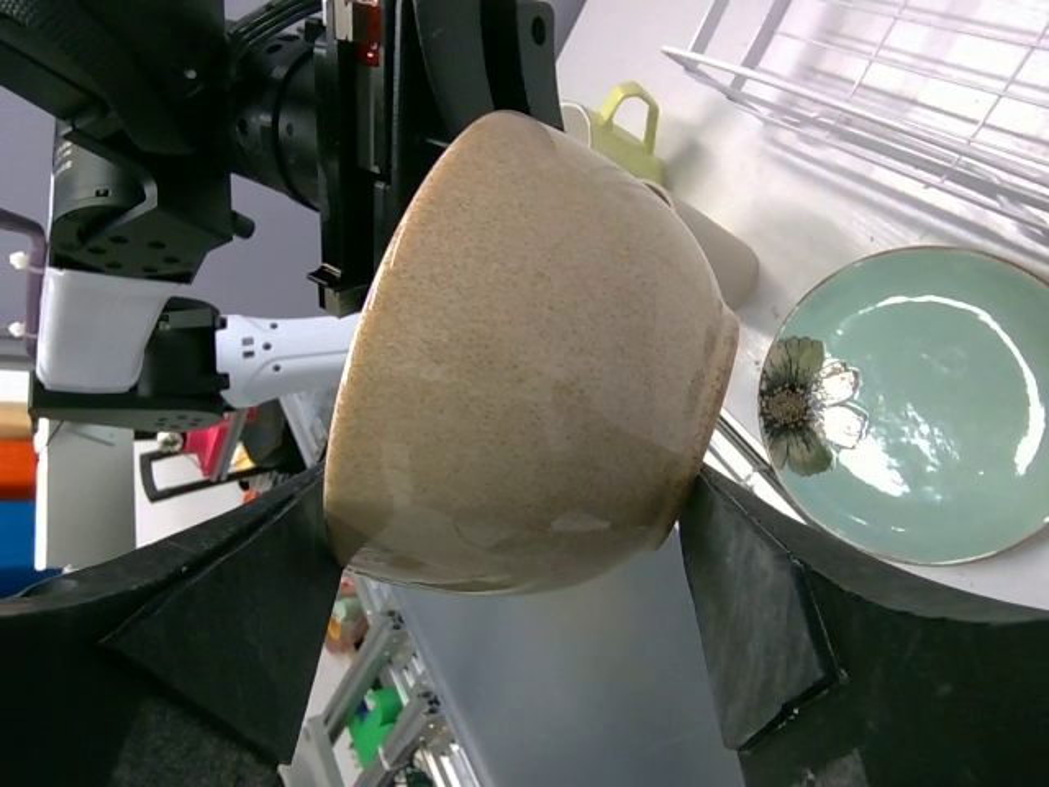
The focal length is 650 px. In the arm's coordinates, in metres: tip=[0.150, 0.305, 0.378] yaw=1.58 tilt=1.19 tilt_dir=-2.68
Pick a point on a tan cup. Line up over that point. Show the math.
Tan cup: pixel (533, 386)
Spot straight below the gripper: (970, 466)
Offset right in the image: about 0.034 m (measured in the arm's xy plane; from this camera angle, the point appears left of the landing spot)
Offset up in the image: about 0.015 m
Image right, in the arm's axes = (cos(yaw), sin(yaw)) = (cos(1.58), sin(1.58)) = (-0.009, 1.000)
Image up, in the arm's axes = (-sin(yaw), cos(yaw)) = (-1.000, -0.009)
Move = offset right * image right + offset up * image up = 0.034 * (-0.009, 1.000) + 0.015 * (-1.000, -0.009) = (-0.015, 0.034) m
Target = tip + move = (0.150, 0.305) + (-0.015, 0.034) = (0.135, 0.339) m
Length of the move = sqrt((-0.015)^2 + 0.034^2) = 0.037 m
Lined up to begin with (within 0.02 m)? 0.037 >= 0.02, so no
